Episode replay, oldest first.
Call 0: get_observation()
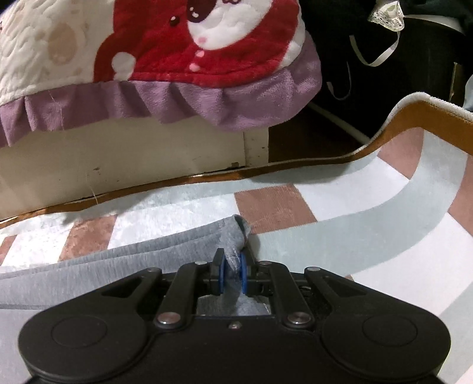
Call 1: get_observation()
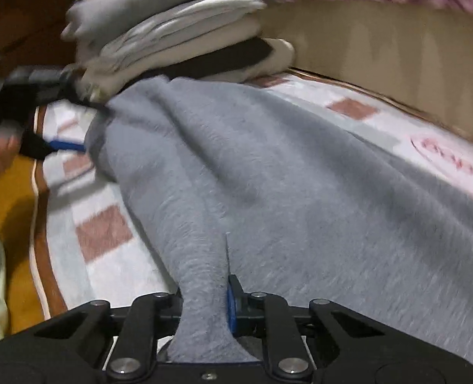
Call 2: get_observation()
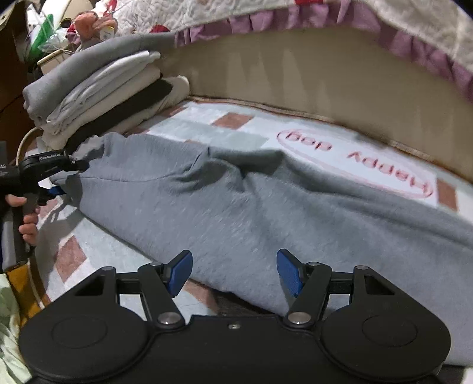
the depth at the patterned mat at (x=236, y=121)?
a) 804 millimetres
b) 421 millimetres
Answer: b
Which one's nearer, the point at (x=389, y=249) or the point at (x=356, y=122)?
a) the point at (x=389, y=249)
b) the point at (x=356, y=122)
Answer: a
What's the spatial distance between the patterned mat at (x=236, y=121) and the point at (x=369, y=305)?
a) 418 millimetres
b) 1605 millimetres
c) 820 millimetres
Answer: a
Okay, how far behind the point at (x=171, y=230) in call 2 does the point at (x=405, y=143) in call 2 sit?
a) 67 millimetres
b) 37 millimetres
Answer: a
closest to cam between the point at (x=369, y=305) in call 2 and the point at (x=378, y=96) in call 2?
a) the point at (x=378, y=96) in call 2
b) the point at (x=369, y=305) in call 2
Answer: b
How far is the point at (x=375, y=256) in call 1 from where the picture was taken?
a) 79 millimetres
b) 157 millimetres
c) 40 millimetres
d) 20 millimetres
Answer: b
